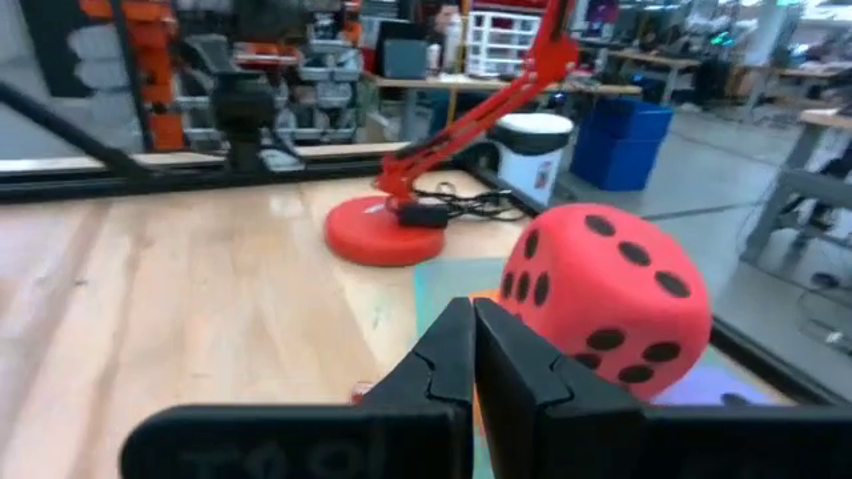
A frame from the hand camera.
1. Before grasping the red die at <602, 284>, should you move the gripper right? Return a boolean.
true
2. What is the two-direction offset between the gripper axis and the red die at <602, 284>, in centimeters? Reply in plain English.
Move the gripper 6.5 cm to the right and 3.0 cm down.
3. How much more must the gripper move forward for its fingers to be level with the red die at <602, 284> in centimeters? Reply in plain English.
Roughly 7.9 cm.
